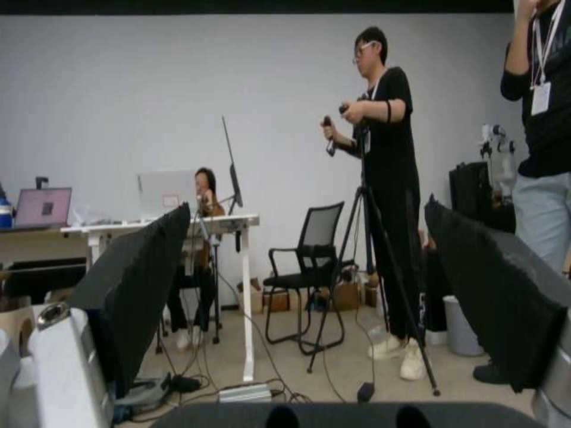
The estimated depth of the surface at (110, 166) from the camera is 3.67 m.
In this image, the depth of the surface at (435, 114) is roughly 4.29 m.
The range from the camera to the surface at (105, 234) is 1.89 m.
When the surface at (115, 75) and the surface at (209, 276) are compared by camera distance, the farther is the surface at (115, 75).
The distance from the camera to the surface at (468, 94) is 4.39 m.
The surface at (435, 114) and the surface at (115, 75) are 4.48 m apart.
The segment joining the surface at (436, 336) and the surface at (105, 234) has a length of 2.32 m.
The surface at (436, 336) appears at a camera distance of 2.05 m.
